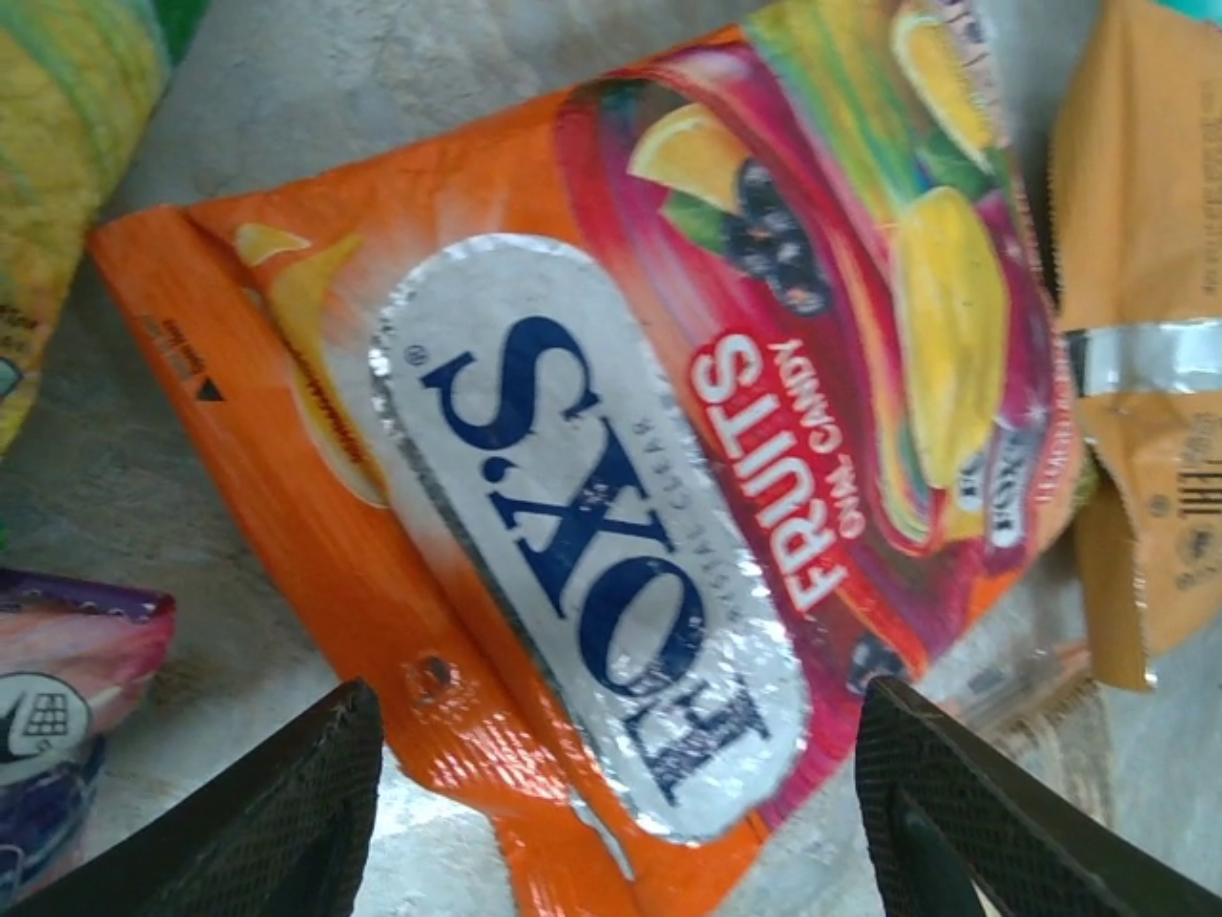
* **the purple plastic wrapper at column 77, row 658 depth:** 79 mm
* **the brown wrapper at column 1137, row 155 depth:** 169 mm
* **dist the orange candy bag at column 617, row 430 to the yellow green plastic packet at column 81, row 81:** 69 mm
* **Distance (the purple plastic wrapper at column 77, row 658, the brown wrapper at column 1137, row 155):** 219 mm
